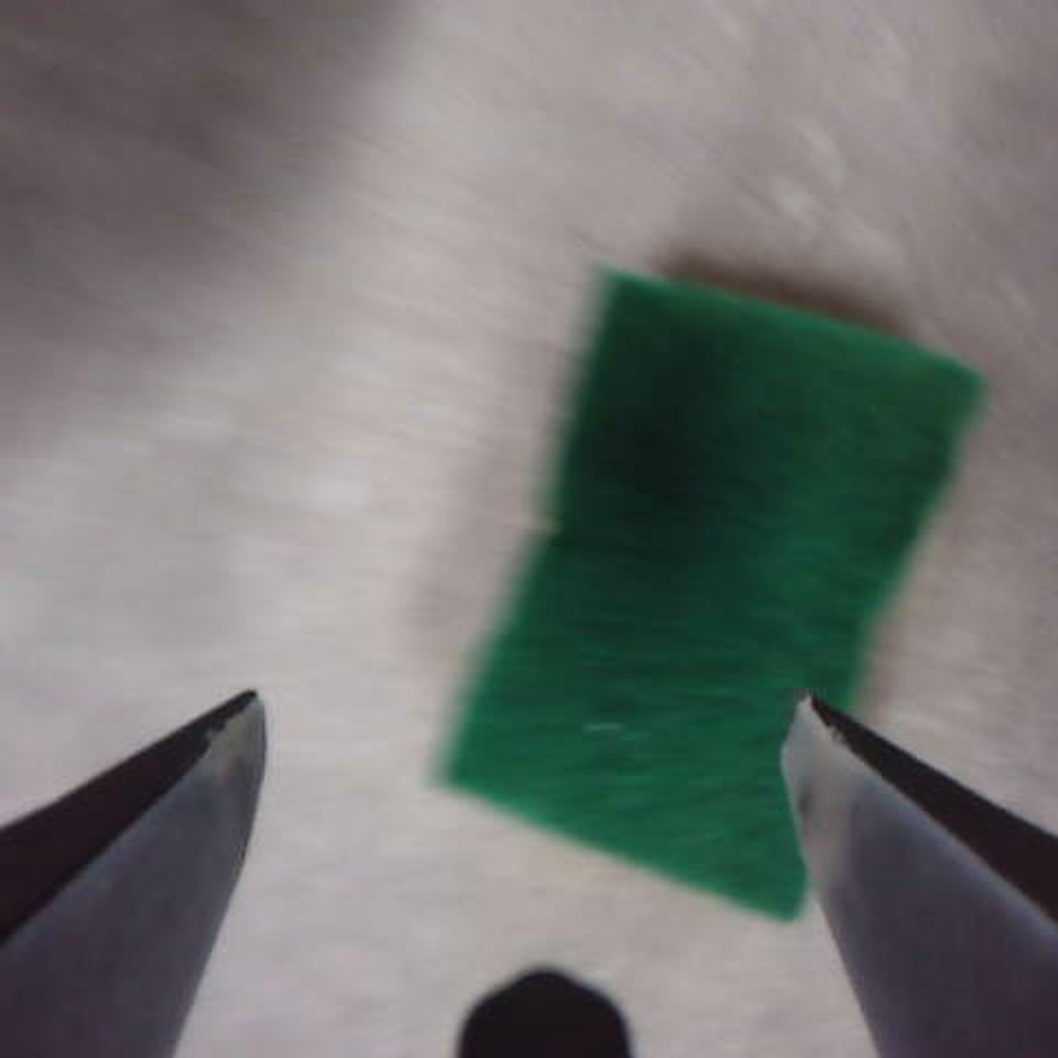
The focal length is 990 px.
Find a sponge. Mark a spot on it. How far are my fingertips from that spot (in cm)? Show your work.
Where the fingertips would meet: pixel (528, 717), depth ≈ 13.4 cm
Sponge: pixel (759, 452), depth ≈ 17.5 cm
Forward = object depth − fingertip depth = 17.5 − 13.4 = 4.1 cm
Right of the fingertips ≈ 4.1 cm
Down from the fingertips ≈ -3.9 cm
Straight-line distance = √(forward² + right² + down²) = √(4.1² + 4.1² + (-3.9)²) = 7.0 cm
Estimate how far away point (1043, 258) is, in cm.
19.4
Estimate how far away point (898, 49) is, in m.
0.201
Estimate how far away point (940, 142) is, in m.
0.199
